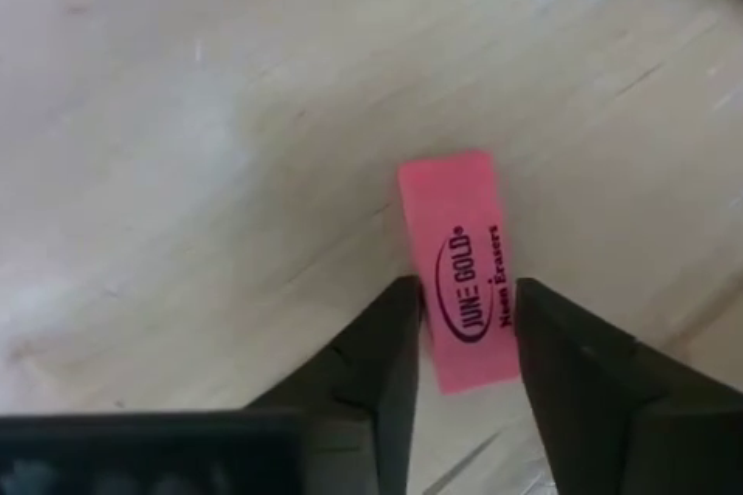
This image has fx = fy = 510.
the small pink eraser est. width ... 17 millimeters
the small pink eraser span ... 46 millimeters
